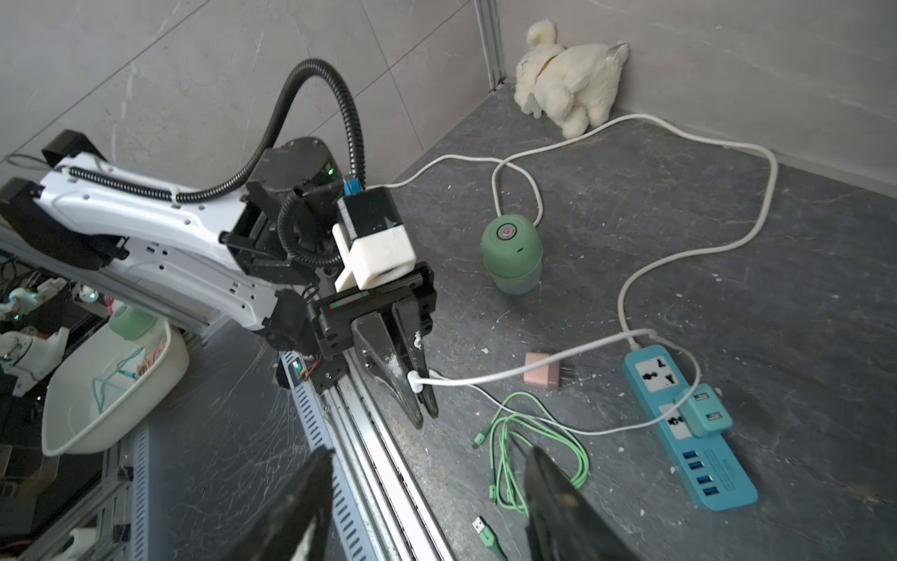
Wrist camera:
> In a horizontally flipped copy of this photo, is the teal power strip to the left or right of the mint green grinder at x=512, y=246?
Left.
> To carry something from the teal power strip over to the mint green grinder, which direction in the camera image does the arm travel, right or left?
Left.
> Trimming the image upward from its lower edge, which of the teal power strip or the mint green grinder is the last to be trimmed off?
The mint green grinder.
